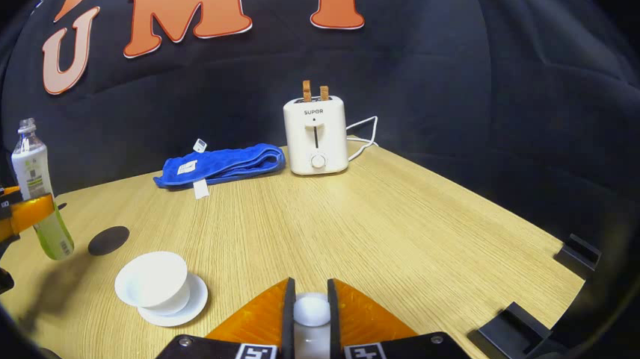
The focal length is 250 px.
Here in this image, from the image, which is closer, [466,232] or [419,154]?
[466,232]

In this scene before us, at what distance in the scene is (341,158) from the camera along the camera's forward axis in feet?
1.735

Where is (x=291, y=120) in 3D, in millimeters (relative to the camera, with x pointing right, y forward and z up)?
(-59, 495, 143)

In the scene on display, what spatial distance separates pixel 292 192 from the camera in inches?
18.17

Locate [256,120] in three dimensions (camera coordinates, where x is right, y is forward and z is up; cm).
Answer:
(-19.9, 72.0, 21.3)

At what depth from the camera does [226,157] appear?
1.984 ft

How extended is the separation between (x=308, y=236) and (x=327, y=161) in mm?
242

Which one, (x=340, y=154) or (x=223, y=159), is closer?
(x=340, y=154)

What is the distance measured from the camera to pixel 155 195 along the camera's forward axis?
1.596 feet

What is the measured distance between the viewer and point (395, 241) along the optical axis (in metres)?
0.287

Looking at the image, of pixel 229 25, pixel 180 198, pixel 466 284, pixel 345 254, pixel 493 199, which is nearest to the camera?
pixel 466 284

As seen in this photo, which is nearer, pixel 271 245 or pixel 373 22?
pixel 271 245

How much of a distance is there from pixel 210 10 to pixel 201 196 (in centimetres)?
60.2

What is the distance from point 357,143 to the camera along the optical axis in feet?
2.504

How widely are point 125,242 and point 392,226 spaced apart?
435 mm

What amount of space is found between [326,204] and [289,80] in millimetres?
492

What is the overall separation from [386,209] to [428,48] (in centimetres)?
69.3

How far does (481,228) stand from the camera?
27.9cm

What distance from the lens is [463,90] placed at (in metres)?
0.666

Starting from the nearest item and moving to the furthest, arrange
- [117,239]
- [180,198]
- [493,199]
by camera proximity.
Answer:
1. [117,239]
2. [180,198]
3. [493,199]

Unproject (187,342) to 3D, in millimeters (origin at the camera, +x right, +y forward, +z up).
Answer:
(-50, 61, -72)

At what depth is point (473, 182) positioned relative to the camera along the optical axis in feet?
2.528

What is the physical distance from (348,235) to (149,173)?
2.359 feet
